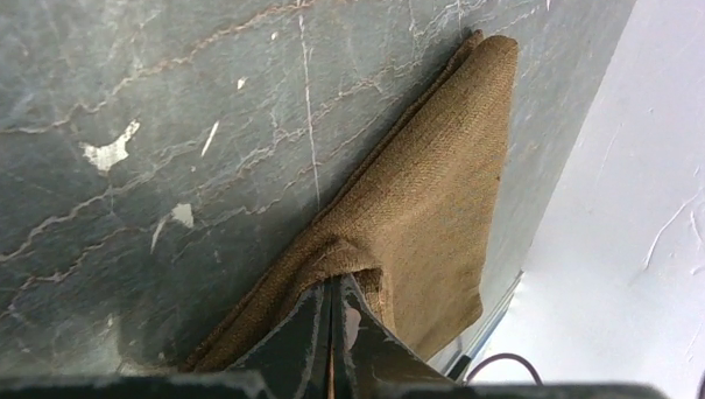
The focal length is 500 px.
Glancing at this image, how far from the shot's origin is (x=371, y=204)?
0.528ft

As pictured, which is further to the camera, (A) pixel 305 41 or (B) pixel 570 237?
(B) pixel 570 237

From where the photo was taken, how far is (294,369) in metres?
0.077

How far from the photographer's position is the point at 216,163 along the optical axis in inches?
4.30

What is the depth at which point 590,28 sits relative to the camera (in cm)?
39.1

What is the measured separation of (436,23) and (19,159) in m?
0.134

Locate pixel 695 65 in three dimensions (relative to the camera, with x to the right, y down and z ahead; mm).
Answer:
(371, -144, 558)

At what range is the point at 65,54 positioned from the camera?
0.240 feet

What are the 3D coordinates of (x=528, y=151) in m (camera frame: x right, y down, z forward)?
(0.135, -0.037, 0.393)

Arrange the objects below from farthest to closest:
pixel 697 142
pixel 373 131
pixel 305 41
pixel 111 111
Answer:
pixel 697 142
pixel 373 131
pixel 305 41
pixel 111 111

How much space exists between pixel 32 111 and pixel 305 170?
0.251 feet

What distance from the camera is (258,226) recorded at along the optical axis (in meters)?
0.132

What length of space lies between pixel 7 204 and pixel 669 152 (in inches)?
26.48

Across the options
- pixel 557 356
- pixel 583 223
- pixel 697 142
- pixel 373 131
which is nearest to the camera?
pixel 373 131

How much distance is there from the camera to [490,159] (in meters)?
0.218

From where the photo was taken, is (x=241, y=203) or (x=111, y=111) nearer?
(x=111, y=111)

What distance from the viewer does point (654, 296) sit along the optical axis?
2.156 feet

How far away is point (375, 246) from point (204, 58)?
0.298ft

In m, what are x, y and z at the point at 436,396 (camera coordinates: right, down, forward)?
(0.005, 0.013, 0.033)

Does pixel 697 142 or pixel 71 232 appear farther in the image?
pixel 697 142

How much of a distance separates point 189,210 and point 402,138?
0.086 meters

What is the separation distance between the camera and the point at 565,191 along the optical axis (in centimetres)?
67.5

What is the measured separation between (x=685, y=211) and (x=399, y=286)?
54.8 centimetres
